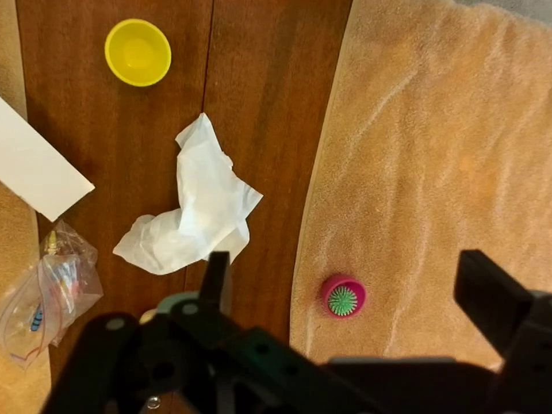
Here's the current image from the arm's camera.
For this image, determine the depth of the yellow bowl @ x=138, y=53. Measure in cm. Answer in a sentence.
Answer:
Relative to the camera, the yellow bowl @ x=138, y=53 sits at a depth of 42.4 cm.
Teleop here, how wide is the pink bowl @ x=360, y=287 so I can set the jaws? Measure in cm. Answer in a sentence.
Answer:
The span of the pink bowl @ x=360, y=287 from edge to edge is 6.2 cm.
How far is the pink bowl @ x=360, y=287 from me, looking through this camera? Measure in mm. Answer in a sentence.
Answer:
The pink bowl @ x=360, y=287 appears at a camera distance of 556 mm.
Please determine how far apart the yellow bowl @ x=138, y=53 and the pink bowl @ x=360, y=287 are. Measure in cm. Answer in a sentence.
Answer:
The vector from the yellow bowl @ x=138, y=53 to the pink bowl @ x=360, y=287 has a length of 38.5 cm.
